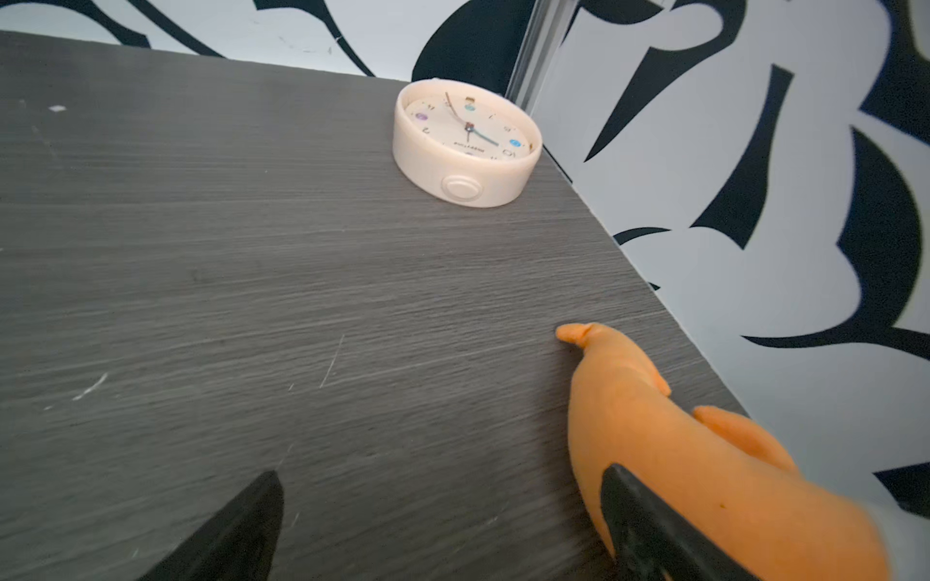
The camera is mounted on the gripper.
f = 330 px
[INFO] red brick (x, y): can't see any red brick
[INFO] pixel of the clock: (467, 132)
